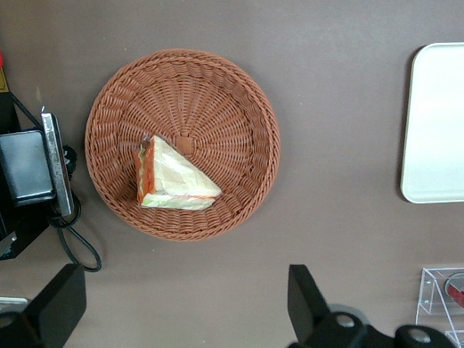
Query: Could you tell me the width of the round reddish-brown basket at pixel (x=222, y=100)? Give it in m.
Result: Probably around 0.291 m.
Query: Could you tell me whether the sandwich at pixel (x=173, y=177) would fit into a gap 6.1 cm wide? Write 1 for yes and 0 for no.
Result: 0
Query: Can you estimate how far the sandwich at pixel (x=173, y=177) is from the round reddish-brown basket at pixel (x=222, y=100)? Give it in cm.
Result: roughly 14.6 cm
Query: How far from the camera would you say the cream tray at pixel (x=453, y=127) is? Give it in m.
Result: Depth: 0.573 m.
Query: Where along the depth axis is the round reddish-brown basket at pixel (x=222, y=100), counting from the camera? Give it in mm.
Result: Roughly 540 mm.
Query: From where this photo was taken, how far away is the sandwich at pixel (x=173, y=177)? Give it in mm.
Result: 488 mm or so.
